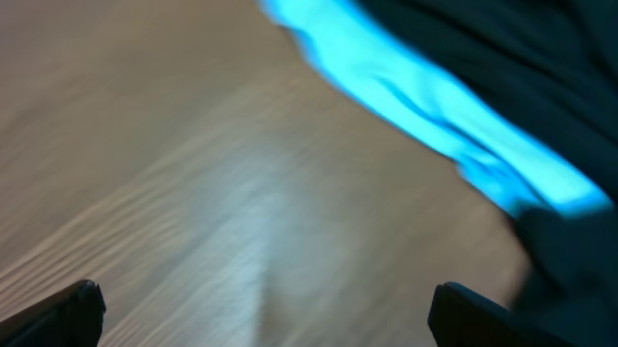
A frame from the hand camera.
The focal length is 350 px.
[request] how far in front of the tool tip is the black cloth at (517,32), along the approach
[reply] Roughly 22.8 centimeters.
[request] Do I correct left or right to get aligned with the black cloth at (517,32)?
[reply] Right, judging by the image.
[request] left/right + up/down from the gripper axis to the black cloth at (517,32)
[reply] Shift 19.7 centimeters right and 5.6 centimeters up.
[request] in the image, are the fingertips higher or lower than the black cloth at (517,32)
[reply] The fingertips are lower in the image.
